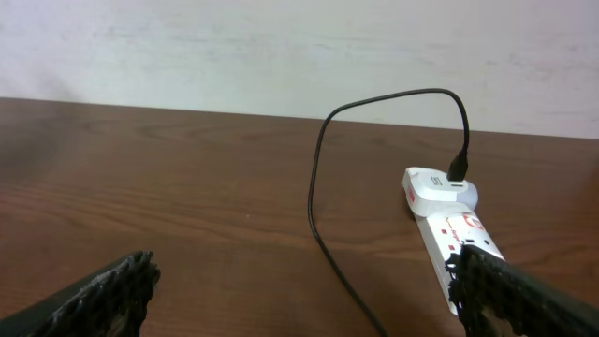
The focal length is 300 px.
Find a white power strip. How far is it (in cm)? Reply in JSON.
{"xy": [442, 199], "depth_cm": 31.9}
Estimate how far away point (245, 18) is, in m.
0.534
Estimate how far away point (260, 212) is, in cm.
36.5
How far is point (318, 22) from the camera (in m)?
0.529
